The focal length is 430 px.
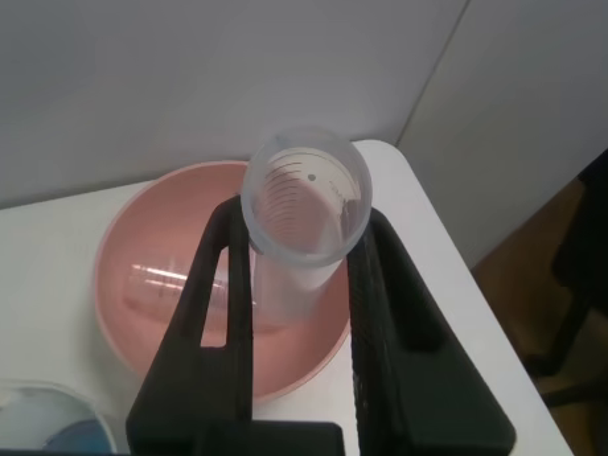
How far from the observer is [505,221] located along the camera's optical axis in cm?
77.7

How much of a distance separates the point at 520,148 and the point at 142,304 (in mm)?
479

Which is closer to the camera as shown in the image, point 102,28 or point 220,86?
point 102,28

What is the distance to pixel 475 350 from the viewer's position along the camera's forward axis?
1.030 feet

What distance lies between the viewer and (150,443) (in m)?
0.064

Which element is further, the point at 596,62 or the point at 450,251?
the point at 596,62

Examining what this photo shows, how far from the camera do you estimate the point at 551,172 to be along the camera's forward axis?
65.3 centimetres

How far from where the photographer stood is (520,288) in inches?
42.46

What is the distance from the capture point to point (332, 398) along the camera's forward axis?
0.921 ft

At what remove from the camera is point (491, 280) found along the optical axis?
1.073 m

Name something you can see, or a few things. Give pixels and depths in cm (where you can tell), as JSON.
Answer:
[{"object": "clear tube", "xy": [304, 242]}, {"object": "pink bowl", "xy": [144, 255], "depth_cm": 26.1}]

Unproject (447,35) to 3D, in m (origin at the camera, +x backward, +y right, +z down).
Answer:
(-0.328, 0.104, -0.142)

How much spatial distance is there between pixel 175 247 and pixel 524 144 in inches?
17.37

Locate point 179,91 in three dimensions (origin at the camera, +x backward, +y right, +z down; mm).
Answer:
(-283, -85, -92)

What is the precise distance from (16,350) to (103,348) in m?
0.057

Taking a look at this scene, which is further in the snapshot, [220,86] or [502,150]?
[502,150]

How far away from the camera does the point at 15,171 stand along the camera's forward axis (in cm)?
29.1

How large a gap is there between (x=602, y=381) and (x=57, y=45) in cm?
98.5
